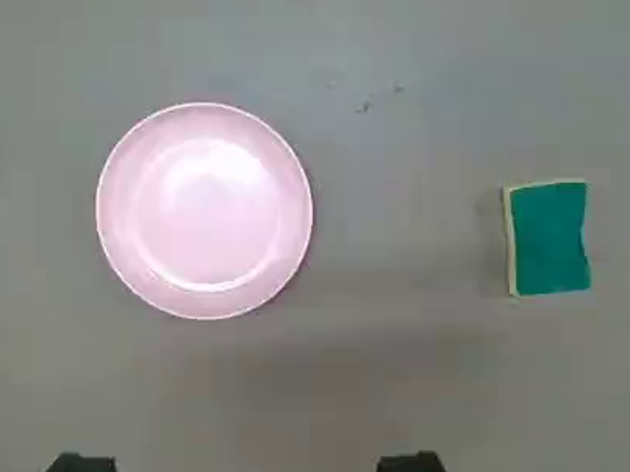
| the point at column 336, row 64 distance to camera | 22.2 inches |
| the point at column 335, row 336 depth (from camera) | 23.3 inches |
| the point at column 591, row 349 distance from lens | 23.5 inches |
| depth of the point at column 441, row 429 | 23.7 inches |
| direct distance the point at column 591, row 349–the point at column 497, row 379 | 3.8 inches |
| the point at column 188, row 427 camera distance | 23.5 inches |
